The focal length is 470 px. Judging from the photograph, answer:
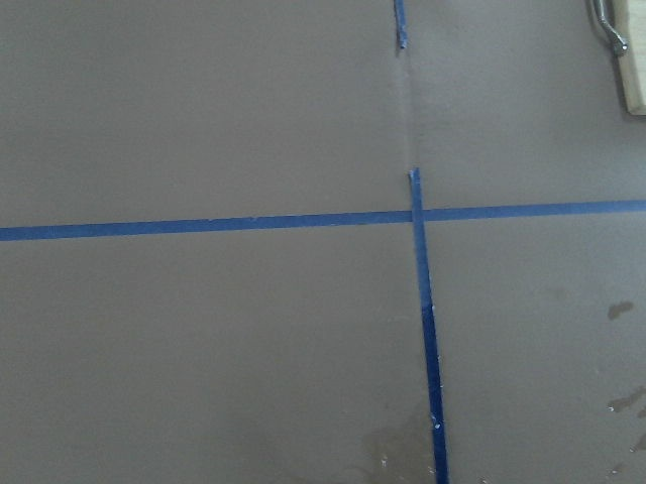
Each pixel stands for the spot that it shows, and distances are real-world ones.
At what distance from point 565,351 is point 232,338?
0.27m

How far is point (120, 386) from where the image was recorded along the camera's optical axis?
1.101ft

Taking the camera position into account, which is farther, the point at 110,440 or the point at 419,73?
the point at 419,73

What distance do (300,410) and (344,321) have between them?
0.243 feet

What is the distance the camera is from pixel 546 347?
0.38 metres

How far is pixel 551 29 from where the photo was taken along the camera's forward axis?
0.44 m

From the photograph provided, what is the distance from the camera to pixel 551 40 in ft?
1.43

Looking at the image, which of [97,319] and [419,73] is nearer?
[97,319]

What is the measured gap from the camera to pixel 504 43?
427mm

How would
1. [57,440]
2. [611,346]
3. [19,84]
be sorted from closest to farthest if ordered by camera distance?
[57,440]
[19,84]
[611,346]

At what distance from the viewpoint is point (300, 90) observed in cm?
39.3

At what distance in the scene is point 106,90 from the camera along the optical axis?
372 mm

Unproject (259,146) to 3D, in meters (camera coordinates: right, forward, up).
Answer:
(-0.052, 0.380, 0.079)

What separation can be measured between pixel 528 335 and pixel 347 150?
8.30 inches

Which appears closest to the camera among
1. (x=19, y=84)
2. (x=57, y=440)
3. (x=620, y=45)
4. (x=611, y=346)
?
(x=57, y=440)

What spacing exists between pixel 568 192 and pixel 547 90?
0.315 feet

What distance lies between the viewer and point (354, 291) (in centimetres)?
36.9

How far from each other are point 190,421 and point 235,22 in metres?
0.32

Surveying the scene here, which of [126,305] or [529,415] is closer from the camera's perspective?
[126,305]

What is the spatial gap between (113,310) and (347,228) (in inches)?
7.36

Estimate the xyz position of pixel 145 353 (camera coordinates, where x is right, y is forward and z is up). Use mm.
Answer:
(-129, 342, -79)

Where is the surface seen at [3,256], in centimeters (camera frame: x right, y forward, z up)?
(-23.3, 34.1, -0.9)

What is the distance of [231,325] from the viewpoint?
13.88 inches
